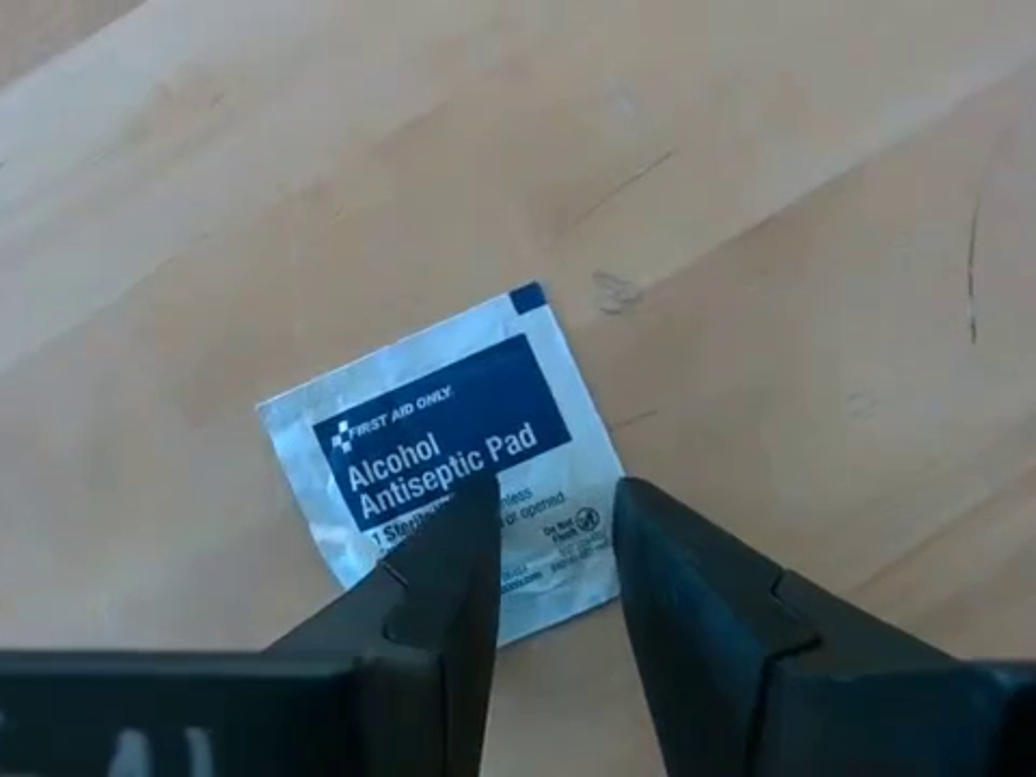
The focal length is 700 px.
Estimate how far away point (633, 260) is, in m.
0.127
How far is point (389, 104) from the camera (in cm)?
13.1
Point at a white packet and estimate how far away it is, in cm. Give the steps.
Pixel: (465, 402)
Edges: (321, 552), (603, 426)
Apparent size = √((603 − 321)² + (552 − 426)²) = 309 px
Actual size ≈ 5.5 cm
Distance = focal length × actual size / apparent size = 700 × 5.5 / 309 = 12.5 cm
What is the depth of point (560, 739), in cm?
12.4
